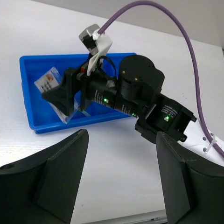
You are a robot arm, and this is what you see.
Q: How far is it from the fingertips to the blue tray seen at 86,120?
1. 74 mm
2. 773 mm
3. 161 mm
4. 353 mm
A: 4
